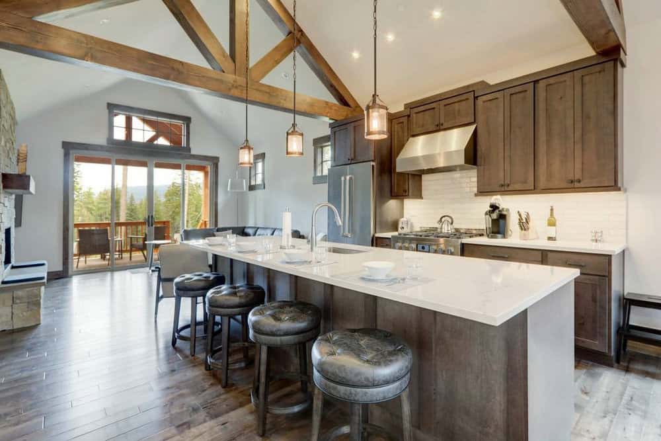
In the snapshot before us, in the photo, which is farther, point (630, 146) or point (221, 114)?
point (221, 114)

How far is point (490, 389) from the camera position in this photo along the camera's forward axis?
140cm

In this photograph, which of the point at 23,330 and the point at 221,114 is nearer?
the point at 23,330

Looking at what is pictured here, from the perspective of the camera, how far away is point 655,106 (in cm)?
294

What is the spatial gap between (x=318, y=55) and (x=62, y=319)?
480 centimetres

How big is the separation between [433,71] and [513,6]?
117cm

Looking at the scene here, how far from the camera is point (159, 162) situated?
7.44 m

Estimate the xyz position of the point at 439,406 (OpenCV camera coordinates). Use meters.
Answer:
(0.51, 0.87, 1.57)

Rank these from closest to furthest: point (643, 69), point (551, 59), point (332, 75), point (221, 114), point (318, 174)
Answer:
point (643, 69)
point (551, 59)
point (332, 75)
point (318, 174)
point (221, 114)

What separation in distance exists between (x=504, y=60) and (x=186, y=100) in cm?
669

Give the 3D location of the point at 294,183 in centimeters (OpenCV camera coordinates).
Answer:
(-76, -78, 707)

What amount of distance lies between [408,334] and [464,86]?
3354 millimetres

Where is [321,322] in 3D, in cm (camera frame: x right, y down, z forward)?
(-6, 66, 217)

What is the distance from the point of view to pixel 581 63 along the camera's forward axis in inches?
119

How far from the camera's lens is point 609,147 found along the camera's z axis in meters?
2.90

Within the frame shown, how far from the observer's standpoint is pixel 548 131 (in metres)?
3.25

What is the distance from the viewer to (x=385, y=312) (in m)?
1.79

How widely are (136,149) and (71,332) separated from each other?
4.73 meters

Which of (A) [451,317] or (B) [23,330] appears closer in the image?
(A) [451,317]

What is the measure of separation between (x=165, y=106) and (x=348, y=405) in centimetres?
760

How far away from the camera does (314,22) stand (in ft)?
15.4

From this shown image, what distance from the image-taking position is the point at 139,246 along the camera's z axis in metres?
7.15

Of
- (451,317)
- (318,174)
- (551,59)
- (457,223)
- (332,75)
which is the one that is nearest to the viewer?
(451,317)
